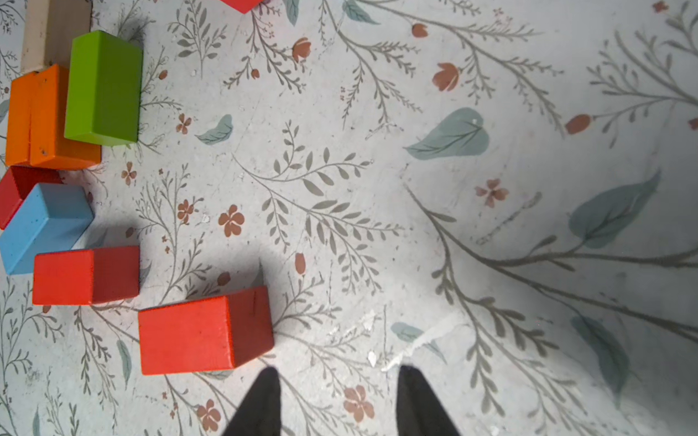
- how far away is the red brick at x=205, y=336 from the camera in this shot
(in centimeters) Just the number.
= 17.1
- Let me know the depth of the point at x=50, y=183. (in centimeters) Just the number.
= 24.2
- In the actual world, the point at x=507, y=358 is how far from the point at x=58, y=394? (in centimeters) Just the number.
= 28.8
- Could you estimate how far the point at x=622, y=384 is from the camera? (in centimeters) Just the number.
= 13.1
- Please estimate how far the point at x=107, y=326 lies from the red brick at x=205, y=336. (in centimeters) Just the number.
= 11.8
